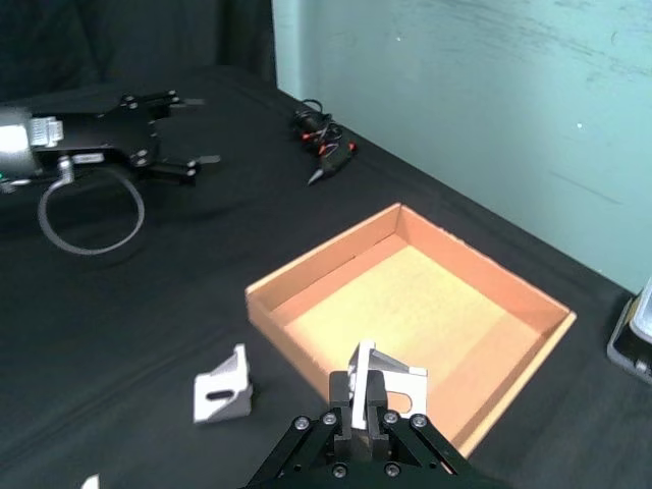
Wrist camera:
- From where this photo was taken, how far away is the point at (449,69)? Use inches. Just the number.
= 30.4
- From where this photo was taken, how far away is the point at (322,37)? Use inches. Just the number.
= 39.6
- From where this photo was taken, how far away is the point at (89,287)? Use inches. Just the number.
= 14.6
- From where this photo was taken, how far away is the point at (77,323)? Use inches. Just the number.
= 13.5
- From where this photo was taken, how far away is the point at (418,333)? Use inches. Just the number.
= 14.2
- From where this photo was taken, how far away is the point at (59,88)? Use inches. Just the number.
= 29.0
